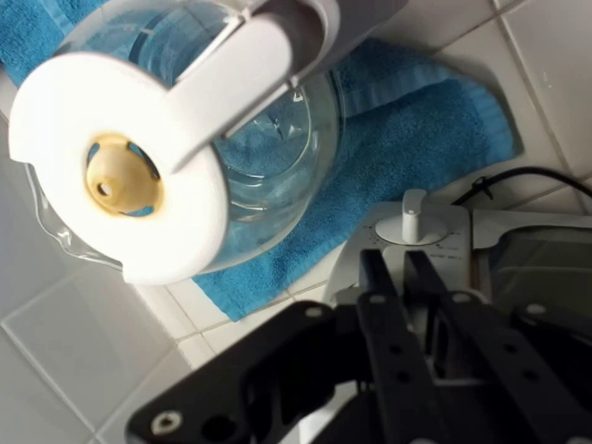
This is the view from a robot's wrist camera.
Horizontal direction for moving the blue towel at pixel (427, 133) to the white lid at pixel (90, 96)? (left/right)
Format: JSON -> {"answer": "left"}
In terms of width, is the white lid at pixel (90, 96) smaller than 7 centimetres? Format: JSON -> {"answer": false}
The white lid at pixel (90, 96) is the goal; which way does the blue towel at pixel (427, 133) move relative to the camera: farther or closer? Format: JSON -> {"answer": "closer"}
